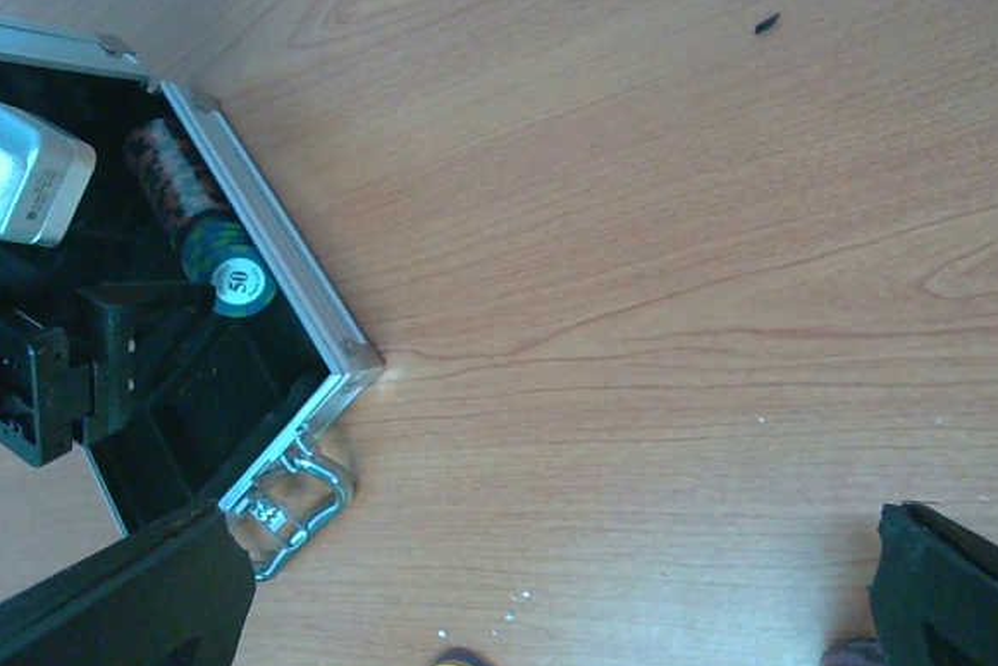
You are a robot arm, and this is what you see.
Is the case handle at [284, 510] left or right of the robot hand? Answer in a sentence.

Relative to my fingers, the case handle at [284, 510] is on my left.

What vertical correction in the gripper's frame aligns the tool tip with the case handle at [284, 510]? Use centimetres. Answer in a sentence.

The gripper's vertical error to the case handle at [284, 510], expressed in its own frame, is 18.4 cm down.

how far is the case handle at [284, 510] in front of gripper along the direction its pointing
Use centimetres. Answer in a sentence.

For the fingertips to be even with the case handle at [284, 510], the arm must advance 19.8 cm.

